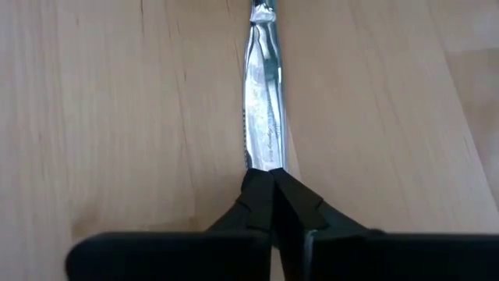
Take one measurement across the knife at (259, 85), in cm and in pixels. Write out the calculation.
True size ≈ 1.5 cm
Endpoints: (243, 86), (281, 84)
Size in pixels = √((281 − 243)² + (86 − 84)²) = 38 px
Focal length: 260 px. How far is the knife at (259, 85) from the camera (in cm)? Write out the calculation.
Distance from the camera = focal length × true size ÷ size in pixels = 260 × 1.5 ÷ 38 = 10.3 cm
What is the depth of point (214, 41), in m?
0.105
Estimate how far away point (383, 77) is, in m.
0.117
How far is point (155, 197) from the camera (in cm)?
9.2
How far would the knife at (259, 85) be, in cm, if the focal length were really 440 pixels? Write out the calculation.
Distance from the camera = focal length × true size ÷ size in pixels = 440 × 1.5 ÷ 38 = 17.4 cm
